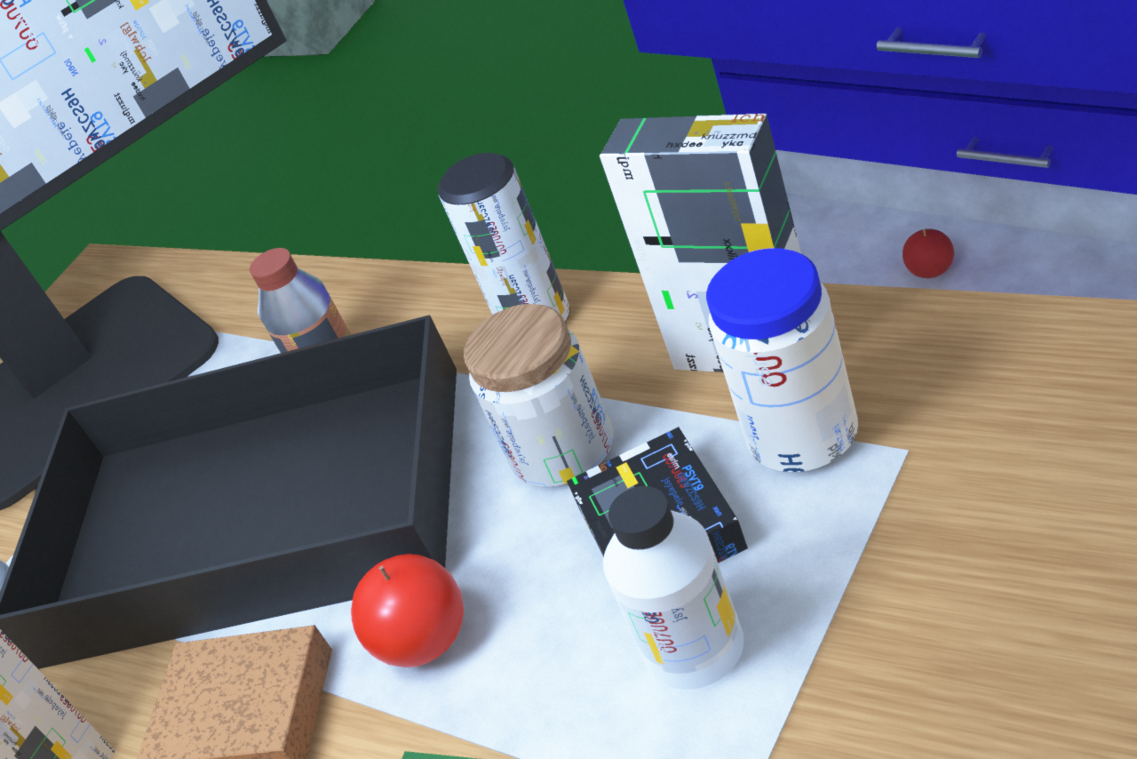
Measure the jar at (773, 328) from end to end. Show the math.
Physical span ≈ 13.3 cm
Edges: (754, 250), (808, 470)
Apparent span = √((808 - 754)² + (470 - 250)²) = 227 px
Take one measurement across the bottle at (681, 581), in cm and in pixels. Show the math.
Physical span ≈ 5.3 cm
Edges: (619, 605), (718, 568)
Apparent span = √((718 - 619)² + (605 - 568)²) = 106 px
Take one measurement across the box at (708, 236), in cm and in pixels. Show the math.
Physical span ≈ 9.8 cm
Edges: (634, 255), (790, 216)
Apparent span = √((790 - 634)² + (255 - 216)²) = 161 px
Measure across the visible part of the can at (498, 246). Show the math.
Physical span ≈ 5.2 cm
Edges: (467, 259), (539, 230)
Apparent span = √((539 - 467)² + (259 - 230)²) = 78 px
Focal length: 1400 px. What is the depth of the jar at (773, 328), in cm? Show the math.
Distance from the camera = focal length · physical span / apparent span = 1400 · 13.3 / 227 = 82.0 cm
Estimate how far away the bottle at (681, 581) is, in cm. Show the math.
Distance from the camera = focal length · physical span / apparent span = 1400 · 5.3 / 106 = 70.0 cm
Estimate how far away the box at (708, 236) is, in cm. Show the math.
Distance from the camera = focal length · physical span / apparent span = 1400 · 9.8 / 161 = 85.2 cm
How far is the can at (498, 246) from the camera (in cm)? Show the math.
Distance from the camera = focal length · physical span / apparent span = 1400 · 5.2 / 78 = 93.3 cm
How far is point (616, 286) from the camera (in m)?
1.012
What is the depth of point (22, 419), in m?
1.098
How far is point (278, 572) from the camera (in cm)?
84.7
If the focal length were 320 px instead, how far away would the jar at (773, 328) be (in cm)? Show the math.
Distance from the camera = focal length · physical span / apparent span = 320 · 13.3 / 227 = 18.7 cm
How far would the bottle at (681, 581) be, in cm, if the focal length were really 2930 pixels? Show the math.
Distance from the camera = focal length · physical span / apparent span = 2930 · 5.3 / 106 = 146.5 cm
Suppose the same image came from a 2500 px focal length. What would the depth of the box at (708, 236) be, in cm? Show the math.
Distance from the camera = focal length · physical span / apparent span = 2500 · 9.8 / 161 = 152.2 cm
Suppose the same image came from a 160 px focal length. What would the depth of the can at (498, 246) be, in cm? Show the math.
Distance from the camera = focal length · physical span / apparent span = 160 · 5.2 / 78 = 10.7 cm
